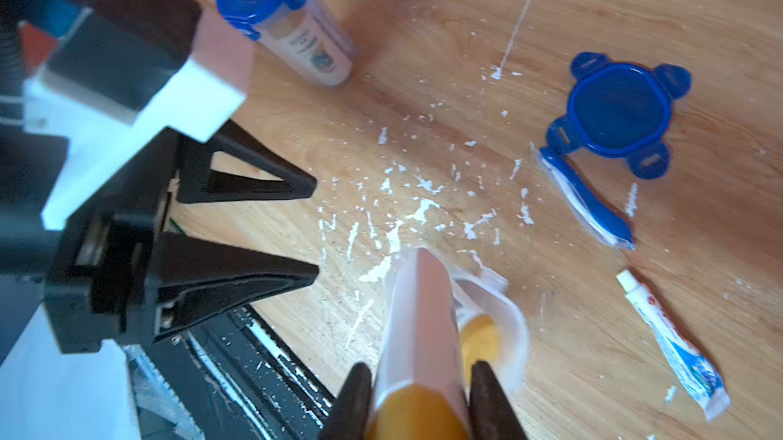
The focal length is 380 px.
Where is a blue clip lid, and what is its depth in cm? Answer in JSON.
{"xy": [618, 115], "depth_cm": 35.0}
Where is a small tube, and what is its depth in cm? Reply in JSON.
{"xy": [701, 381], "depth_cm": 27.4}
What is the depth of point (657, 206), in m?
0.326
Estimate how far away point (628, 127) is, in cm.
34.5
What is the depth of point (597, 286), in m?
0.324
